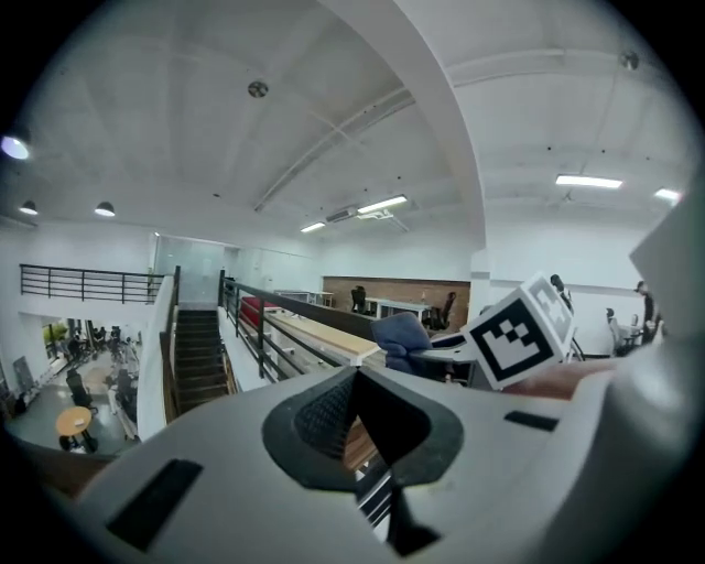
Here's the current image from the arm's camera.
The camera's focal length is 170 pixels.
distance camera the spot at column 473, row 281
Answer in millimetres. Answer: Looking through the camera, the spot at column 473, row 281 is about 3426mm away.
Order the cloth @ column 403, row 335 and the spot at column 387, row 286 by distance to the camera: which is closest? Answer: Measured from the camera, the closer of the cloth @ column 403, row 335 and the spot at column 387, row 286 is the cloth @ column 403, row 335.
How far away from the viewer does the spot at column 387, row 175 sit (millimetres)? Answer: Looking through the camera, the spot at column 387, row 175 is about 3087mm away.
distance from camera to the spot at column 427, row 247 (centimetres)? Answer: The spot at column 427, row 247 lies at roughly 426.8cm from the camera.
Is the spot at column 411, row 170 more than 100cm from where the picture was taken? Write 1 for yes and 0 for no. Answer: 1
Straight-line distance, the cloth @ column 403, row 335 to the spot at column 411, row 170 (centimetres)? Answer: The distance from the cloth @ column 403, row 335 to the spot at column 411, row 170 is 357.2cm.
